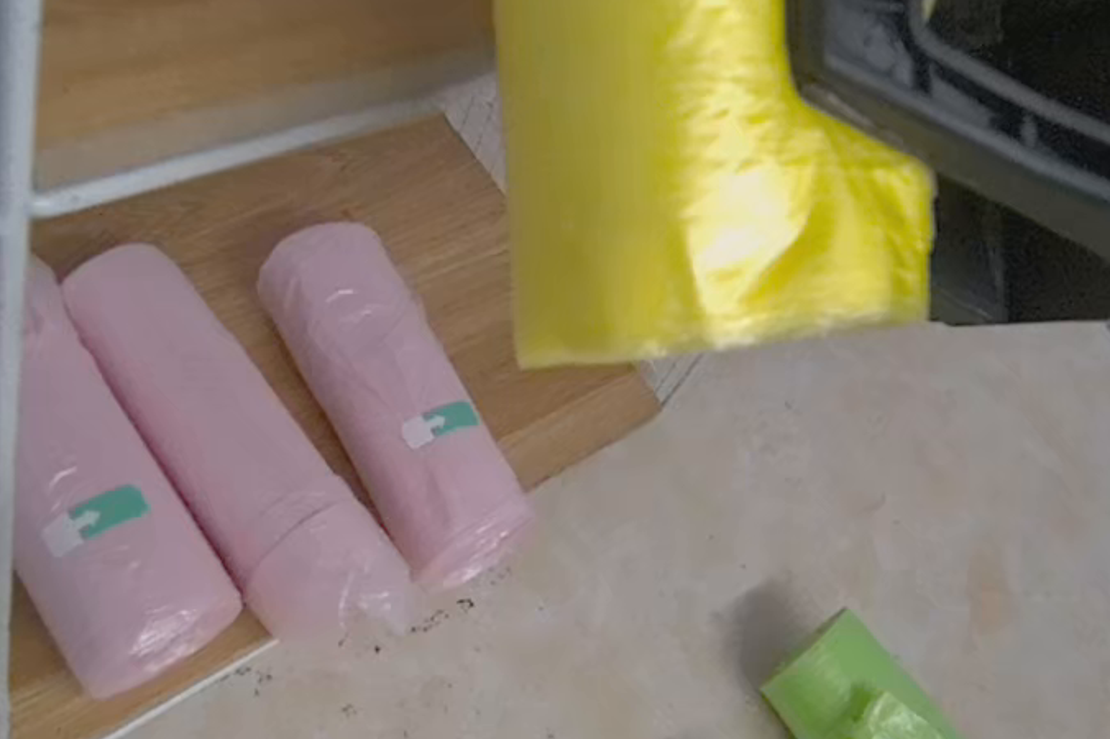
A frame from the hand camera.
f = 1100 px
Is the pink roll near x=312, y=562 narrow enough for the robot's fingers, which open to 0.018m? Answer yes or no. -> no
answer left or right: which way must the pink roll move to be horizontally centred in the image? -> right
